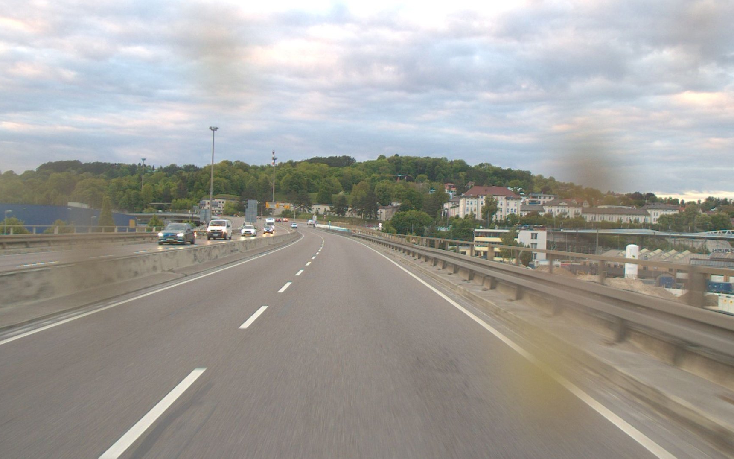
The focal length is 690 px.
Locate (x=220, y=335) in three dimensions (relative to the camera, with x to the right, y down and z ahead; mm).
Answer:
(-2034, 1408, 9595)

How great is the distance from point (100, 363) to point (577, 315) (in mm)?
6485

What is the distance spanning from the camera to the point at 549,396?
6343 mm

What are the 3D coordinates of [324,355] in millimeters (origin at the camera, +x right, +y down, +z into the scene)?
(-501, 1424, 8212)

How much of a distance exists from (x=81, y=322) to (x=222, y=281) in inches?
338

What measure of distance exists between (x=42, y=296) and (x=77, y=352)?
4.96 meters

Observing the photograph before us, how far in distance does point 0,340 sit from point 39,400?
3.64m

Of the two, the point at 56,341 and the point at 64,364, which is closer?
the point at 64,364

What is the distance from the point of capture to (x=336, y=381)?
22.2 ft

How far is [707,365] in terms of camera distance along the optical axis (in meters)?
6.47

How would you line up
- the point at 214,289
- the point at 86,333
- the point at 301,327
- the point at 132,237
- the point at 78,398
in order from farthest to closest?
the point at 132,237, the point at 214,289, the point at 301,327, the point at 86,333, the point at 78,398

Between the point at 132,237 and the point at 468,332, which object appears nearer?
the point at 468,332

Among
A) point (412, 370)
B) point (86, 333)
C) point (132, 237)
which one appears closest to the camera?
point (412, 370)

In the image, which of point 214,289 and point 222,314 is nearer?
point 222,314

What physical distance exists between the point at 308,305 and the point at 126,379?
6793 millimetres

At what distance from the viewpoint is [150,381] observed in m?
6.82

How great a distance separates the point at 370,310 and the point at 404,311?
2.16ft

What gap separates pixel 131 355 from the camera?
26.4ft

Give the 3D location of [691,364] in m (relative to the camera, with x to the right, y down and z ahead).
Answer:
(3.15, 1.25, 6.70)

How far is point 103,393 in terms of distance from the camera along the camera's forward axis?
6.30 metres

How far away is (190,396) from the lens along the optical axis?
619cm

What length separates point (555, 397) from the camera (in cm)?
634

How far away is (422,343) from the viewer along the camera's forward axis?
360 inches
